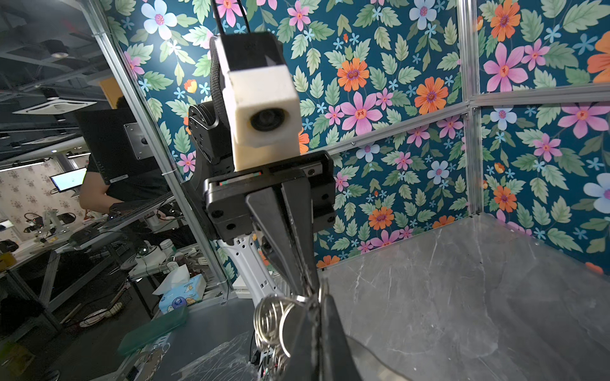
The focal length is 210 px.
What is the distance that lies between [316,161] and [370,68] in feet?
2.08

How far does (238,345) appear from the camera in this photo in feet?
1.95

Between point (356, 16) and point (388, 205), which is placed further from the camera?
point (388, 205)

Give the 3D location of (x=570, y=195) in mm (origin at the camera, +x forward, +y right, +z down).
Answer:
(544, 638, 29)

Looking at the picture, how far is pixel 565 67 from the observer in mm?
481

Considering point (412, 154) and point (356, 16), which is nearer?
point (356, 16)

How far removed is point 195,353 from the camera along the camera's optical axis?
61.2cm

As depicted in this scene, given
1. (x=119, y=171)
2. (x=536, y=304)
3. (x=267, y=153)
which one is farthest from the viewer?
(x=119, y=171)

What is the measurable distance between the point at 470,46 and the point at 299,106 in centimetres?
85.0

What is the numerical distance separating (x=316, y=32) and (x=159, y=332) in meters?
1.03

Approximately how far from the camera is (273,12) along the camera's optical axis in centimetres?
62.4

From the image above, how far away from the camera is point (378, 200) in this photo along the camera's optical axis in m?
0.83

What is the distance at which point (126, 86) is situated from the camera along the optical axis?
0.59 m

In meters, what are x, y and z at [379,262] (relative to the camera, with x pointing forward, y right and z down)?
(0.738, 0.207, 0.253)

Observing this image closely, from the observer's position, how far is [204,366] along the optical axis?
1.867ft

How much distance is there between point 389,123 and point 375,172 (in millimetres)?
170

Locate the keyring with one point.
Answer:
(271,319)

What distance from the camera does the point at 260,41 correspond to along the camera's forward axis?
0.11 meters
